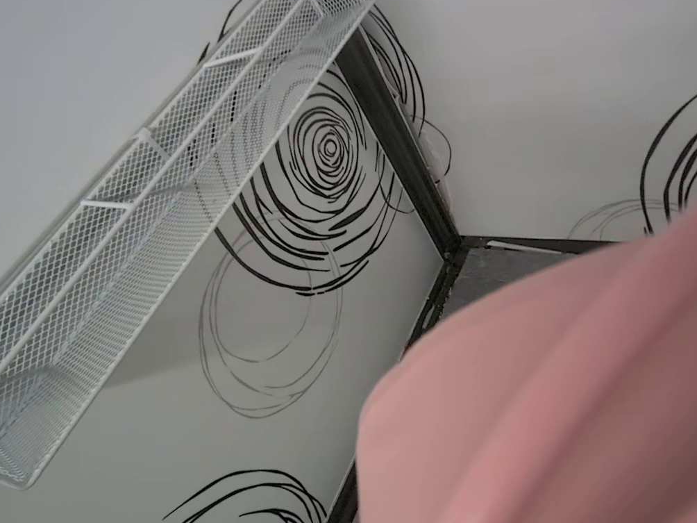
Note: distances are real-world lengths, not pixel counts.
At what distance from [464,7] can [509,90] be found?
99mm

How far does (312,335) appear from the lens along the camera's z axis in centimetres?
55.5

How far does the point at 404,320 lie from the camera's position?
0.679 metres

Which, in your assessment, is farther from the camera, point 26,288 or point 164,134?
point 164,134

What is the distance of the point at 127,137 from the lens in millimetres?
392

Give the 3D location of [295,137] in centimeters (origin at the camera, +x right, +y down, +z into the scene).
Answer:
(-5.6, -12.5, 51.9)

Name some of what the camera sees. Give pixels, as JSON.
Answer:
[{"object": "white mesh shelf", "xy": [144, 202]}]

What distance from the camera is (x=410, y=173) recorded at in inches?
25.52

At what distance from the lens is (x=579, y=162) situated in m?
0.543

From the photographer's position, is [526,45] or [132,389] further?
[526,45]

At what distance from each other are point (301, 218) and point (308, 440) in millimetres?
248

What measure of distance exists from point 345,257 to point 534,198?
0.869 feet

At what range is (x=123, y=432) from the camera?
0.403 m

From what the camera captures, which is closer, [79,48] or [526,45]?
[79,48]

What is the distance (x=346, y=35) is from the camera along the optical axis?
410 millimetres

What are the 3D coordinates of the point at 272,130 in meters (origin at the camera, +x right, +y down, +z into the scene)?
(-0.056, -0.092, 0.360)

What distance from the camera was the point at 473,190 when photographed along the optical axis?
2.182 feet

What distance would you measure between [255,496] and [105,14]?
1.462 feet
